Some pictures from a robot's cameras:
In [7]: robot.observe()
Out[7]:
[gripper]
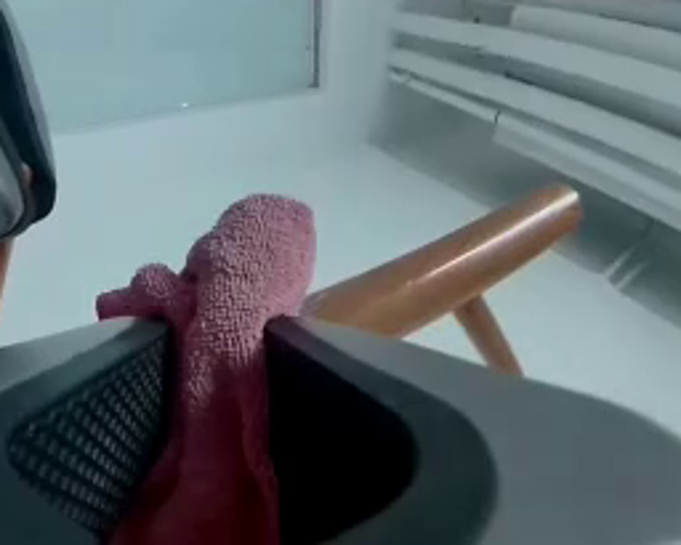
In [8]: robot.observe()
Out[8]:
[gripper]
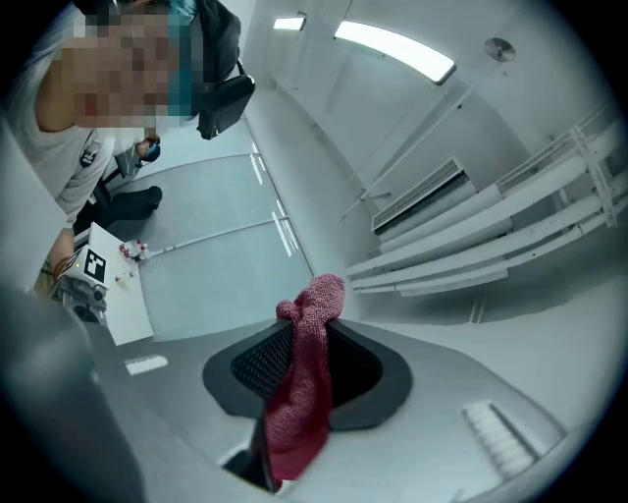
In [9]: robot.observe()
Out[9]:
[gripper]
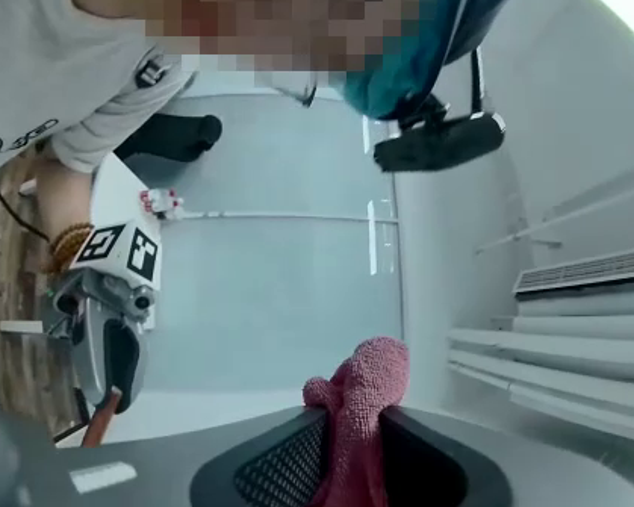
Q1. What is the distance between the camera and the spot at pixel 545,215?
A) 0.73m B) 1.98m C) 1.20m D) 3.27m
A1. C

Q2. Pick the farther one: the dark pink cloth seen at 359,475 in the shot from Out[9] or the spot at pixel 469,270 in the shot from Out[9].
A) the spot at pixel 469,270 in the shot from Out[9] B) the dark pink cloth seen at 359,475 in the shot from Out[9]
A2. A

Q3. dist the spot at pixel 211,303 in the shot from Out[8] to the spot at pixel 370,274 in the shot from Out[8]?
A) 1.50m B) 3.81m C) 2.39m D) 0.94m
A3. A

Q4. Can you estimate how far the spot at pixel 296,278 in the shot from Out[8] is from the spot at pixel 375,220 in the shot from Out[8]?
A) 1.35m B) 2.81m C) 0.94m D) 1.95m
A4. C

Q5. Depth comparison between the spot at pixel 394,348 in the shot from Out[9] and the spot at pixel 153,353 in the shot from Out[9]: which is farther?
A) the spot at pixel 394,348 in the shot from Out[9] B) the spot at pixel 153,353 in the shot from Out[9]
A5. B

